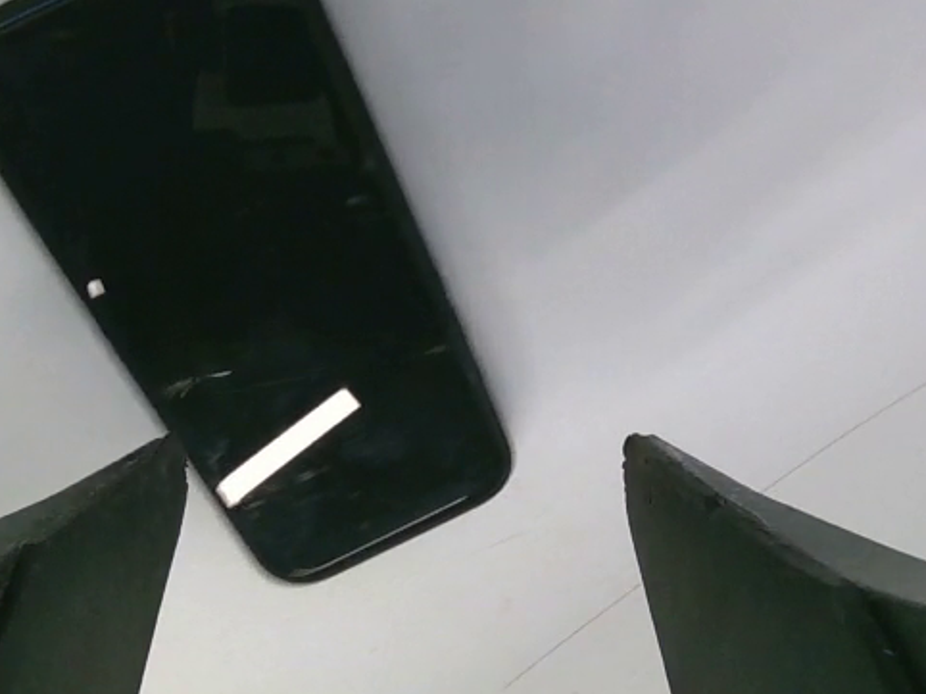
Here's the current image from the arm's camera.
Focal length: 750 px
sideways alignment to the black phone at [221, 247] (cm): left by 4.1
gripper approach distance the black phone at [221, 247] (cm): 4.8
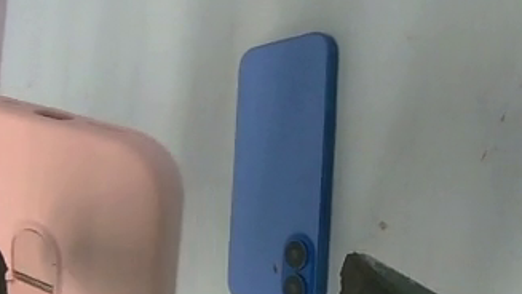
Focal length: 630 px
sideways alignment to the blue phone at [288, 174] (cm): right by 6.0
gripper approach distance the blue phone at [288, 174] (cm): 13.9
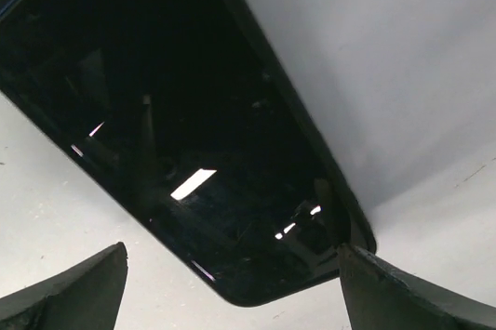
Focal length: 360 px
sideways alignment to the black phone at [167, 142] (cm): left by 2.2
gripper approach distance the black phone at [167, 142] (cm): 1.9
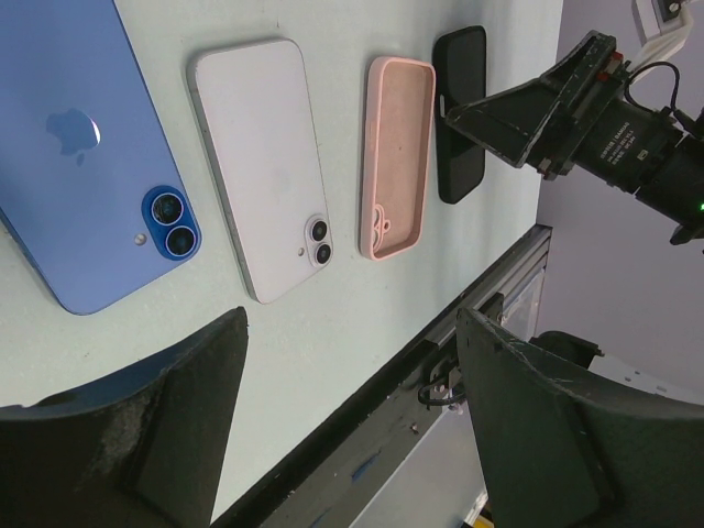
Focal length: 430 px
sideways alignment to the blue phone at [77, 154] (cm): left by 11.0
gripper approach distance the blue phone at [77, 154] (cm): 6.2
